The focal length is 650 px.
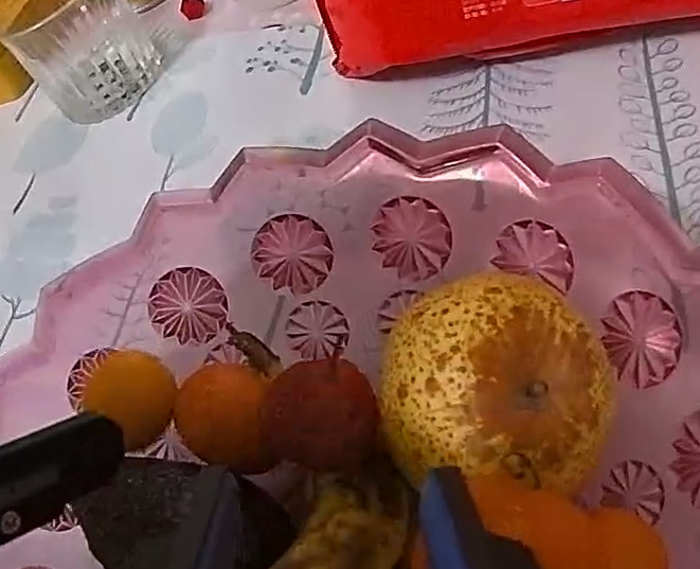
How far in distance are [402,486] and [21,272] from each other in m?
0.263

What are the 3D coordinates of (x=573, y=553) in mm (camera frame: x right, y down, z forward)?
(46, 54, 118)

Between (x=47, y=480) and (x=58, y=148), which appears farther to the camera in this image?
(x=58, y=148)

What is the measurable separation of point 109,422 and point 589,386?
0.392 feet

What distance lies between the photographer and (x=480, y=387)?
0.156 m

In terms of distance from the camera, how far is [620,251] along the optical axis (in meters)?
0.185

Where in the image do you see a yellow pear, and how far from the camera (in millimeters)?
(489, 377), 157 millimeters

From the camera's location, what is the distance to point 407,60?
305mm

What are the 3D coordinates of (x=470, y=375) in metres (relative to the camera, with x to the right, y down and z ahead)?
(0.030, 0.022, 0.157)

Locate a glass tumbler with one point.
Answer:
[94,54]

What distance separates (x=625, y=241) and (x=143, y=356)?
0.160 metres

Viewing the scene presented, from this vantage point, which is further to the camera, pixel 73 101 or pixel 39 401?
pixel 73 101

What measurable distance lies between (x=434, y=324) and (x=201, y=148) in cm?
22.1

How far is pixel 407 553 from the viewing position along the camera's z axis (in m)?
0.167

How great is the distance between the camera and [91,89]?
372 millimetres

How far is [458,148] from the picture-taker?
0.207m

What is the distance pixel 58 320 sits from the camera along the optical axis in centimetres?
22.0

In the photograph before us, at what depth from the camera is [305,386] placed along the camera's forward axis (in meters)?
0.181

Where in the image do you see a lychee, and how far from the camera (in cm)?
[319, 413], 17.8 cm

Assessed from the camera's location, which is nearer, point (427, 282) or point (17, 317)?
point (427, 282)

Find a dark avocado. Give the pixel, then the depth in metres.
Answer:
(158,503), 0.179 metres
